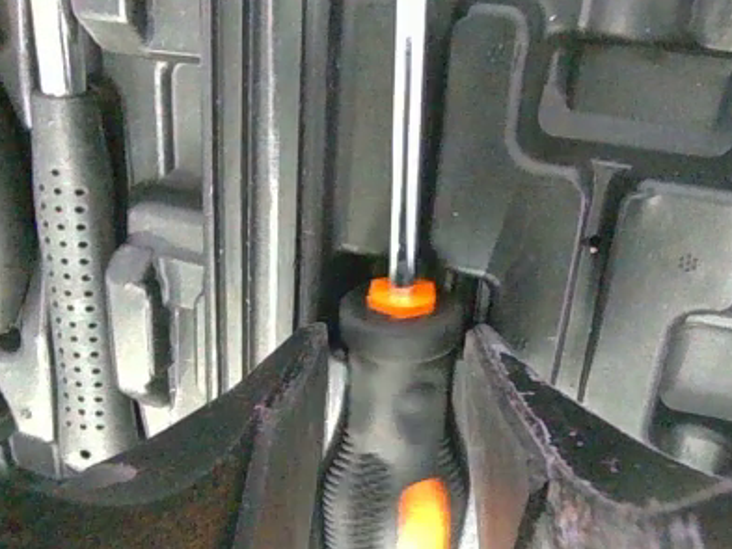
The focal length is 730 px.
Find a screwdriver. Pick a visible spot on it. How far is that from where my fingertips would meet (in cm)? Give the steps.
Where the fingertips would meet: at (394, 343), depth ≈ 14.9 cm
Screwdriver: at (69, 151), depth ≈ 16.5 cm
Ahead = object depth − fingertip depth = 16.5 − 14.9 = 1.6 cm
Right of the fingertips ≈ -7.4 cm
Down from the fingertips ≈ -4.1 cm
Distance = √(ahead² + right² + down²) = √(1.6² + (-7.4)² + (-4.1)²) = 8.6 cm
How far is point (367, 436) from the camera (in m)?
0.15
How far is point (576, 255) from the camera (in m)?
0.14
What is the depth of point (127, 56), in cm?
16.5
